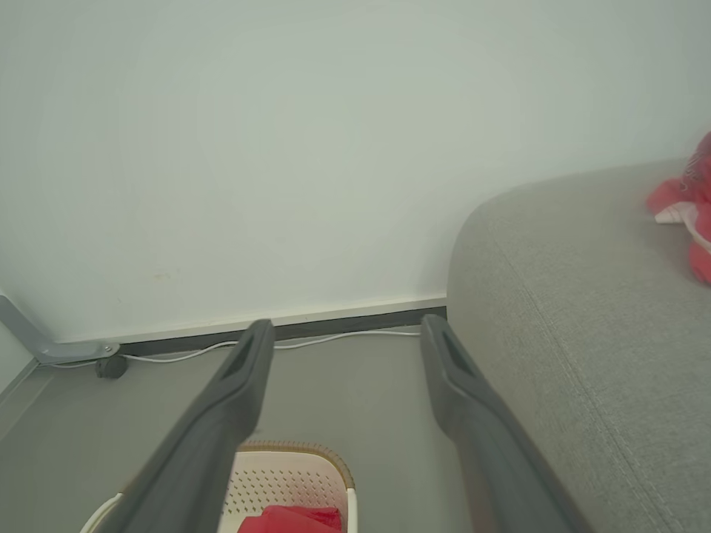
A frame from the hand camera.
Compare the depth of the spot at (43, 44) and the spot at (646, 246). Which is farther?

spot at (43, 44)

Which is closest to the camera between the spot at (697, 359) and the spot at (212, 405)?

spot at (212, 405)

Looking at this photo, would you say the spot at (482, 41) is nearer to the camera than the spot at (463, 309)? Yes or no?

No.

